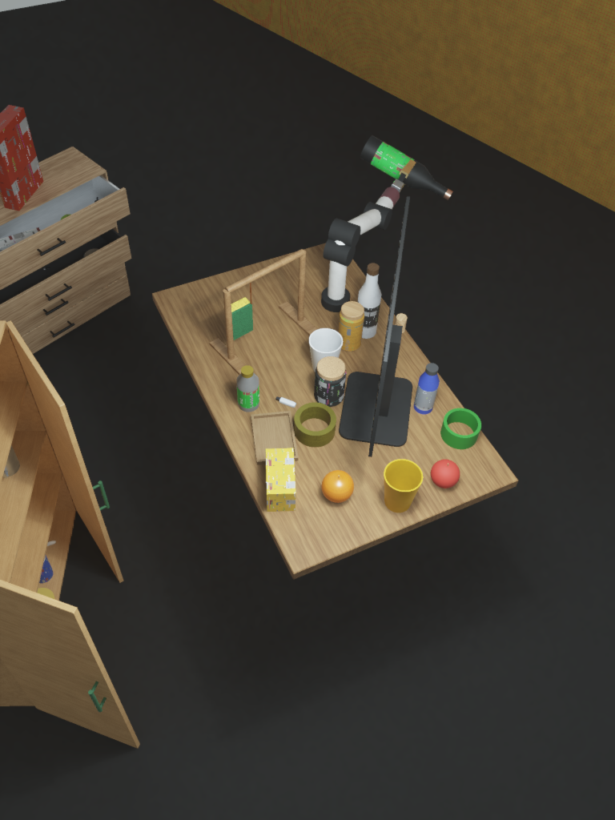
camera distance pixel (377, 155) minus the bottle located at (247, 389): 0.48 m
camera distance pixel (165, 340) minus the box located at (280, 480): 1.57 m
the sponge located at (242, 318) depth from viewpoint: 2.04 m
the sponge located at (242, 318) → the box located at (280, 480) length: 0.47 m
the bottle located at (247, 389) ↔ pixel (255, 385) distance: 0.02 m
distance camera to pixel (255, 385): 1.95 m
